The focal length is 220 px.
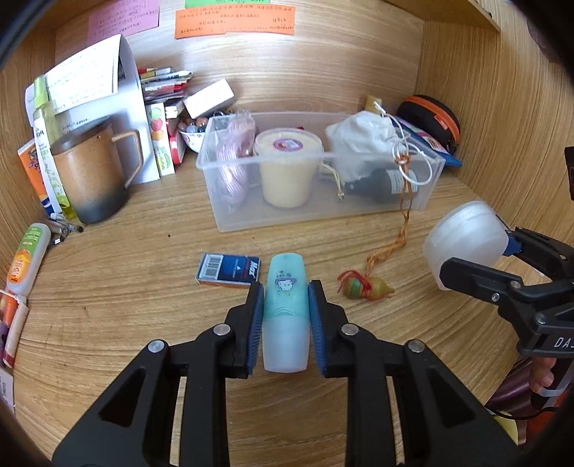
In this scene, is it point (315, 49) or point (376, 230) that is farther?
point (315, 49)

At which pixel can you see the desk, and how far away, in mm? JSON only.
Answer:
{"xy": [125, 287], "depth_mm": 147}

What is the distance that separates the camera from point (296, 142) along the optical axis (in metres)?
0.203

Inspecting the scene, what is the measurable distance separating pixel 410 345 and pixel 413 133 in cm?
39.8

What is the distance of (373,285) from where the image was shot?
149mm

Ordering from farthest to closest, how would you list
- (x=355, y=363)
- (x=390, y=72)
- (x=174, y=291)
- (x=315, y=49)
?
(x=390, y=72), (x=315, y=49), (x=174, y=291), (x=355, y=363)

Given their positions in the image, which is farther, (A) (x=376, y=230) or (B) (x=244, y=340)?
(A) (x=376, y=230)

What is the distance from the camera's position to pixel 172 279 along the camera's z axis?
16.0cm

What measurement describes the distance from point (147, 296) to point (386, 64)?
57.0cm

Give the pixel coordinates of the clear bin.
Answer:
[312,219]

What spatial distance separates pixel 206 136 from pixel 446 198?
0.354 m

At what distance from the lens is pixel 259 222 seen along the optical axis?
206 millimetres

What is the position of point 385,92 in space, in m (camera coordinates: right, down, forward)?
(0.225, -0.319, 0.392)

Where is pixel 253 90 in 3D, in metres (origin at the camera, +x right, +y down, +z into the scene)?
(-0.060, -0.257, 0.337)

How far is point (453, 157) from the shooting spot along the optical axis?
0.323 meters

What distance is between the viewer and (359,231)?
0.216 m

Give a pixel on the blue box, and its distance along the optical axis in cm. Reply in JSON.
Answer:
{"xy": [228, 270], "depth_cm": 16.3}

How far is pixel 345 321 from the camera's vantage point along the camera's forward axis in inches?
3.32

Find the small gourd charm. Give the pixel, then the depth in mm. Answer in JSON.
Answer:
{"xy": [362, 287], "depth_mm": 147}

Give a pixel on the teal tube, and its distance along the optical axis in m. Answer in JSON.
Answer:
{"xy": [286, 309], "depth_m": 0.105}

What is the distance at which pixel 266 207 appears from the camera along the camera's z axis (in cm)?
19.5

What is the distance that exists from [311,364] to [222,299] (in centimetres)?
7.8
